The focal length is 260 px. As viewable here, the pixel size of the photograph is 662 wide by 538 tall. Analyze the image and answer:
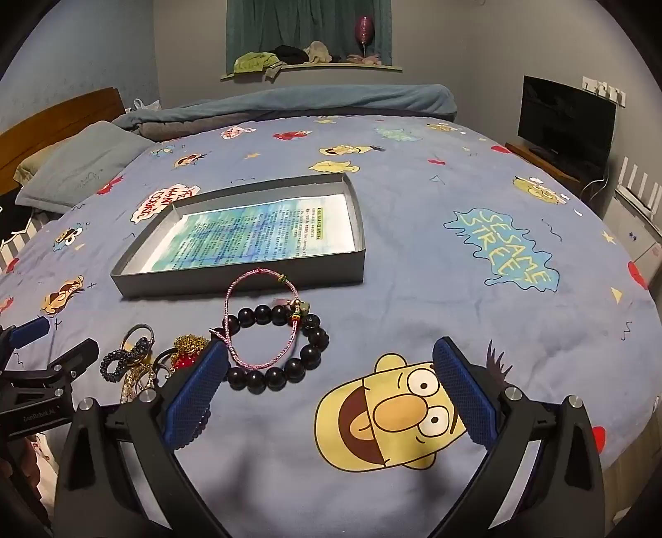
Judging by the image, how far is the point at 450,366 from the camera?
0.09m

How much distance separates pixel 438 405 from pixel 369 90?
4.173 ft

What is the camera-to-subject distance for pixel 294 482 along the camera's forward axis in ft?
0.40

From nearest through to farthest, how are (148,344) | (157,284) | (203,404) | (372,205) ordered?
(203,404)
(148,344)
(157,284)
(372,205)

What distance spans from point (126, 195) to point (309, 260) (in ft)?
2.04

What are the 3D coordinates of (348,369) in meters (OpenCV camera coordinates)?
(0.014, 0.071, 0.173)

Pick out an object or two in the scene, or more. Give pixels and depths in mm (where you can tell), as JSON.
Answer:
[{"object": "bedspread", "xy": [455, 289], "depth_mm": 219}, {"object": "grey box", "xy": [248, 277]}]

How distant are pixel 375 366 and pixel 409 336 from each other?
36mm

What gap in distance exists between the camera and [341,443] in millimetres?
139

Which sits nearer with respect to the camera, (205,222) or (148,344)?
(148,344)

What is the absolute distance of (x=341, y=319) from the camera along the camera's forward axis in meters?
0.20

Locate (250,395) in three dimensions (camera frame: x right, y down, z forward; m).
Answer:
(-0.056, 0.089, 0.161)

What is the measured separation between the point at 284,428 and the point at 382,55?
259.1 centimetres

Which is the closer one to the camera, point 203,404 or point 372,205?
point 203,404

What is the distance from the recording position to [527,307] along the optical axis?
19.6 centimetres

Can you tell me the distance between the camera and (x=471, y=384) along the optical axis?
7.0 centimetres

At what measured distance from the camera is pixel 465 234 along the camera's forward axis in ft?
0.93

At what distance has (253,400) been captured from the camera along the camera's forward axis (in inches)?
6.24
